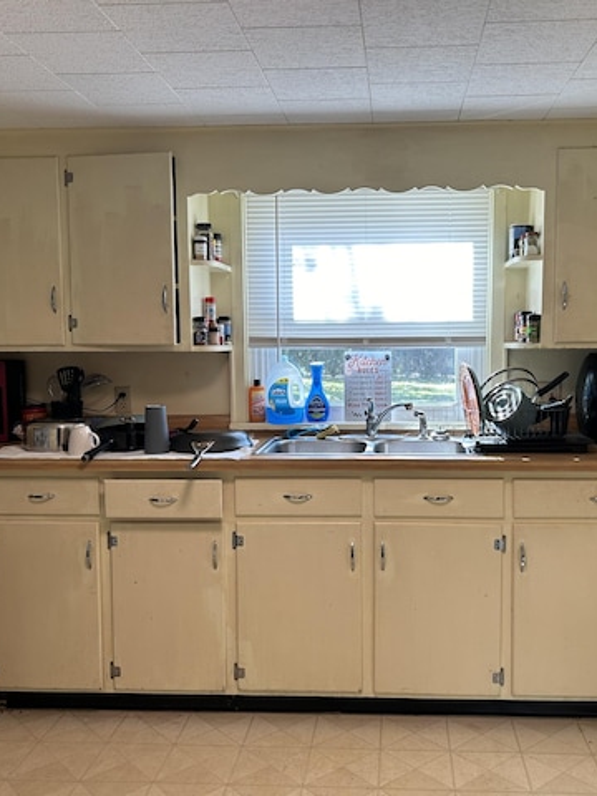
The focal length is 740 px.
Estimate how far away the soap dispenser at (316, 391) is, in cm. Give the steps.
Edges: (317, 361), (317, 423)
Physical span ≈ 25.5 cm
Span in the image = 423 − 361 = 62 px
Depth = focal length × physical span / span in the image = 740 × 25.5 / 62 = 304.4 cm
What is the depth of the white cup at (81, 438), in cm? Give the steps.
Edges: (80, 423), (80, 458)
Physical span ≈ 12.2 cm
Span in the image = 458 − 423 = 35 px
Depth = focal length × physical span / span in the image = 740 × 12.2 / 35 = 257.9 cm
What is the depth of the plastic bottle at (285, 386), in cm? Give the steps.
Edges: (283, 356), (282, 425)
Physical span ≈ 28.7 cm
Span in the image = √((283 − 282)² + (425 − 356)²) = 69 px
Depth = focal length × physical span / span in the image = 740 × 28.7 / 69 = 307.8 cm
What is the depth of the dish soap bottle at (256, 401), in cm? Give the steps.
Edges: (256, 378), (256, 423)
Physical span ≈ 18.5 cm
Span in the image = 423 − 378 = 45 px
Depth = focal length × physical span / span in the image = 740 × 18.5 / 45 = 304.2 cm
